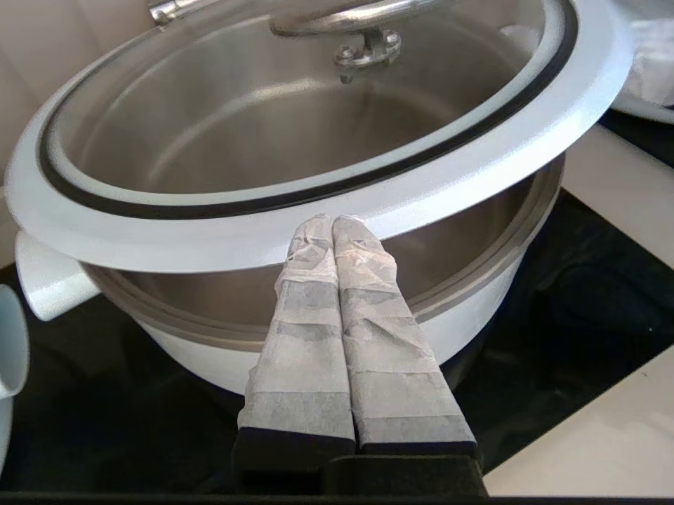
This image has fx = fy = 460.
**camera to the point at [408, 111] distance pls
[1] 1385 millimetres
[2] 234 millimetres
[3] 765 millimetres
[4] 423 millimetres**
[4] 423 millimetres

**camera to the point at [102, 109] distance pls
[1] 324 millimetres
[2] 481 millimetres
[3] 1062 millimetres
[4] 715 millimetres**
[1] 324 millimetres

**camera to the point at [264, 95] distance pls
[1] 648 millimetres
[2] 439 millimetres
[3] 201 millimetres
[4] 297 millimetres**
[2] 439 millimetres

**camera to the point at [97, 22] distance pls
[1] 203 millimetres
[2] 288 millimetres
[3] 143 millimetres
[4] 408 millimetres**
[4] 408 millimetres

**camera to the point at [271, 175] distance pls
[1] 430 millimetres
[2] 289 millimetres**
[1] 430 millimetres

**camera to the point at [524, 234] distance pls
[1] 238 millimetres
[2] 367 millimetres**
[1] 238 millimetres

